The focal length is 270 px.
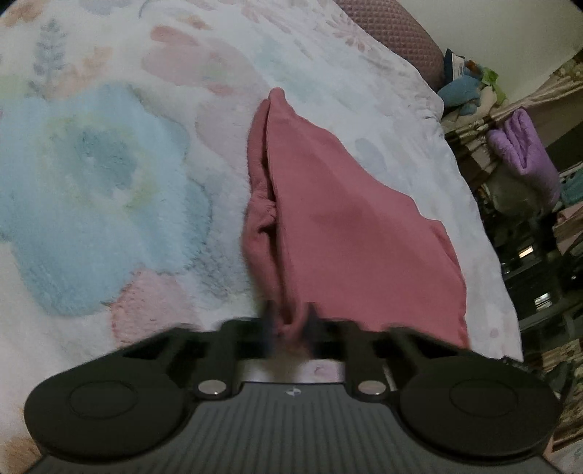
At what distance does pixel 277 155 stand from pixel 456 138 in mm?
1863

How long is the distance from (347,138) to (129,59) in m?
0.357

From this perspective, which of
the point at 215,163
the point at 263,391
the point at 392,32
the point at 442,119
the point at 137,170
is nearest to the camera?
the point at 263,391

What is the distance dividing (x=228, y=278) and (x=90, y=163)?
0.392ft

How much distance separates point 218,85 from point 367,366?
29.5 centimetres

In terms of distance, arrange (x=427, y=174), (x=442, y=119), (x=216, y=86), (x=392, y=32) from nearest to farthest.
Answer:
1. (x=216, y=86)
2. (x=427, y=174)
3. (x=392, y=32)
4. (x=442, y=119)

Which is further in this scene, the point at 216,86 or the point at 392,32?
the point at 392,32

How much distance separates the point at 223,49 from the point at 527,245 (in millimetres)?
3070

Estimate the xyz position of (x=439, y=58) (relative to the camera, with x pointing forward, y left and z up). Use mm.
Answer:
(1453, -1096, 1389)

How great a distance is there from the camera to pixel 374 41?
127.2 centimetres

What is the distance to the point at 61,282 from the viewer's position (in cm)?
9.3

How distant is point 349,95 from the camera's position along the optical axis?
1.947ft

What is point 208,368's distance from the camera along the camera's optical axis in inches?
2.68

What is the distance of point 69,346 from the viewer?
0.265ft

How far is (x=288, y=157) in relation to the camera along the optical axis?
228mm

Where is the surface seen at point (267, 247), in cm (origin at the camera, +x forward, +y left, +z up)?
(18.5, 1.7, -0.2)

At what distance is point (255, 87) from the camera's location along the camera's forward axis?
12.07 inches

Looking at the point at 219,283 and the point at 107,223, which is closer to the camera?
the point at 107,223

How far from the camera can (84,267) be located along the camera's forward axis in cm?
10.4

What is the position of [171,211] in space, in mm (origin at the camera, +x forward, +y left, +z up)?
(163, 79, 22)

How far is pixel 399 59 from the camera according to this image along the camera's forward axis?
1307mm

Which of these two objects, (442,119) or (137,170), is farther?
(442,119)

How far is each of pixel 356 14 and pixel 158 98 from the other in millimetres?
1837
